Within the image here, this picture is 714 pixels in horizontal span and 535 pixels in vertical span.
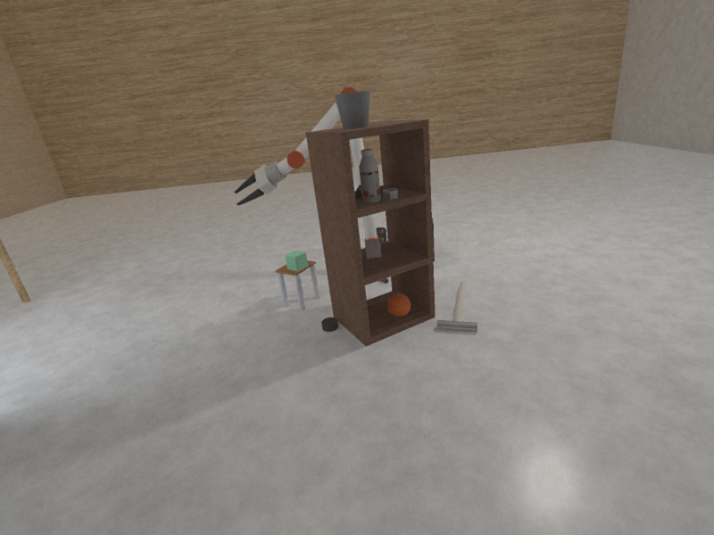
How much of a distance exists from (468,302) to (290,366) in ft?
1.941

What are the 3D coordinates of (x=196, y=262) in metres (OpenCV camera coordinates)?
(-0.778, -0.024, 1.879)

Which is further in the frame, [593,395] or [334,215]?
[334,215]

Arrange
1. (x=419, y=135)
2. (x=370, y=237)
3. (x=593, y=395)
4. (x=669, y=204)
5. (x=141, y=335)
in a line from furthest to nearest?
(x=669, y=204)
(x=370, y=237)
(x=141, y=335)
(x=419, y=135)
(x=593, y=395)

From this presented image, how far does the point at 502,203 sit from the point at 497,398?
164.3 centimetres

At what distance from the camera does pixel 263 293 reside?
1468 millimetres

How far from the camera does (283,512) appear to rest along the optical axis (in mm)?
656

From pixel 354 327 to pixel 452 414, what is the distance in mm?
386

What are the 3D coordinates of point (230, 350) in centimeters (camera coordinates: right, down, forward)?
(-36.9, 24.4, 113.0)

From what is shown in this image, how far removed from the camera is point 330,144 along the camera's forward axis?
91.7 cm

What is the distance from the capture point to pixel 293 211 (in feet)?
8.605

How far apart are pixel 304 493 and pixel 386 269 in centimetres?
56.4

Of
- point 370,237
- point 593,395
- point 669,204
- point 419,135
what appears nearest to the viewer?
point 593,395

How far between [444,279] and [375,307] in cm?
32.4

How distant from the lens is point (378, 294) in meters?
1.358

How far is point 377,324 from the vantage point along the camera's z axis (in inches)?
45.08

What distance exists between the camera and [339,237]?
1025mm

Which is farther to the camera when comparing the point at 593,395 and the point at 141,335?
the point at 141,335

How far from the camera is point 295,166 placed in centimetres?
132.9

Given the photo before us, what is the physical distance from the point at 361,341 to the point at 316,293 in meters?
0.334

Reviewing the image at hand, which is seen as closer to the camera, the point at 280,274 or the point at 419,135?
the point at 419,135

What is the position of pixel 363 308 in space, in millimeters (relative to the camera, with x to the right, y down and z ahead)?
(18, 108, 1032)

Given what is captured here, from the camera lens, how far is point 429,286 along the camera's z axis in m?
1.129
